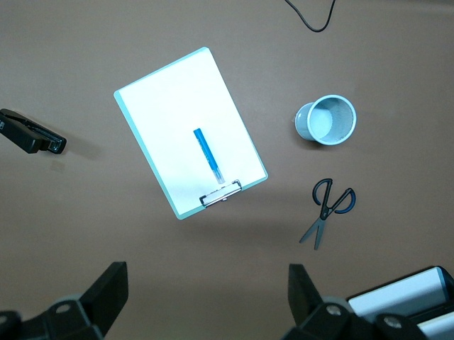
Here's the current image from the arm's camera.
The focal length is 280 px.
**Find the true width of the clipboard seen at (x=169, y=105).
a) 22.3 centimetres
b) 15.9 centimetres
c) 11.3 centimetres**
a)

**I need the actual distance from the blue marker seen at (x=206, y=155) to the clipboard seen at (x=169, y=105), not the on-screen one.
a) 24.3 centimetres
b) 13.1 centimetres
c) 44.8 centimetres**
b)

